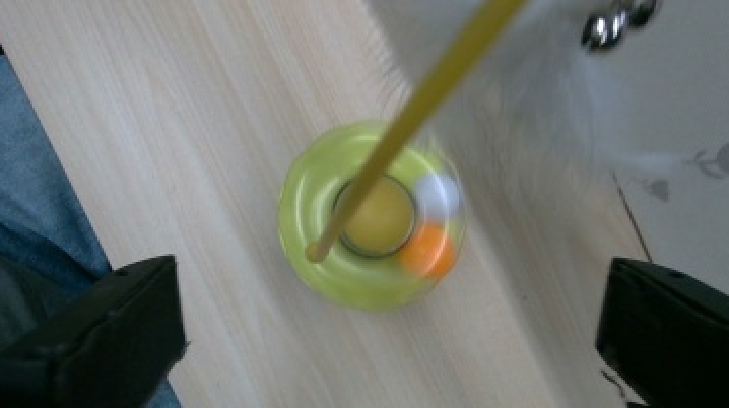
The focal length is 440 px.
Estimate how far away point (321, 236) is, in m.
0.19
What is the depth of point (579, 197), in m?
0.25
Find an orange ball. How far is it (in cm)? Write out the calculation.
Position in the image: (427, 254)
Edge pixels: (415, 273), (446, 233)
Size in the image = √((446 − 415)² + (273 − 233)²) = 51 px
Actual size ≈ 2.3 cm
Depth = focal length × actual size / size in the image = 440 × 2.3 / 51 = 19.8 cm
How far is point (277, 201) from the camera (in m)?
0.25
